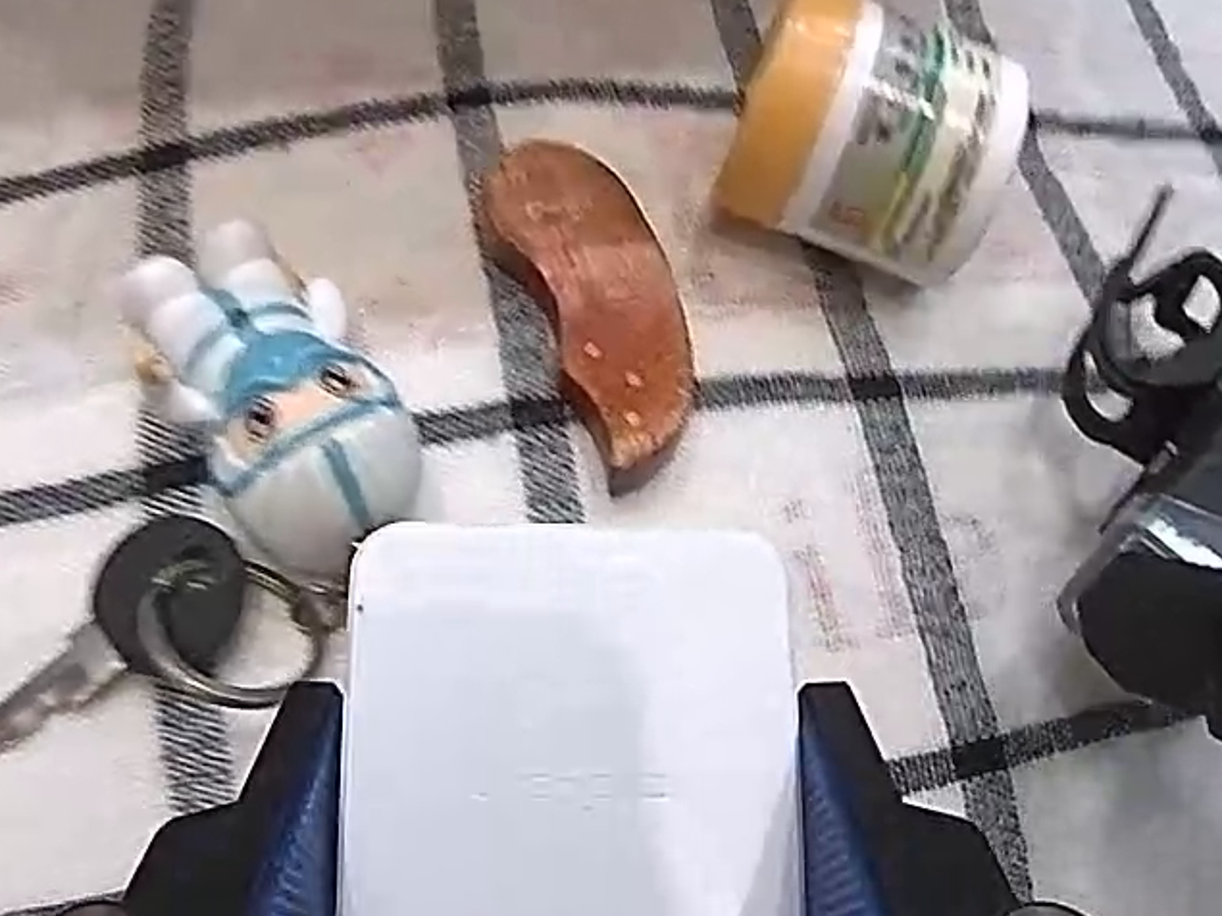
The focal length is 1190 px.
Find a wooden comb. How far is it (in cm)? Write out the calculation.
Location: (599, 318)
Edge pixels: (551, 329), (670, 265)
Apparent span = √((670 − 551)² + (329 − 265)²) = 135 px
Physical span ≈ 2.0 cm
Depth = focal length × physical span ÷ apparent span = 1190 × 2.0 ÷ 135 = 17.6 cm
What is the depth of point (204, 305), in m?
0.153
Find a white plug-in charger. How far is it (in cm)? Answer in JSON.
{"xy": [568, 803], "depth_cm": 10.4}
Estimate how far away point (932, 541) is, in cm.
17.0
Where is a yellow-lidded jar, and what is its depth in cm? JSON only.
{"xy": [870, 126], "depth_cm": 16.0}
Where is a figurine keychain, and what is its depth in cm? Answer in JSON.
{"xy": [293, 397], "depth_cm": 13.9}
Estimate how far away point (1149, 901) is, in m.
0.148
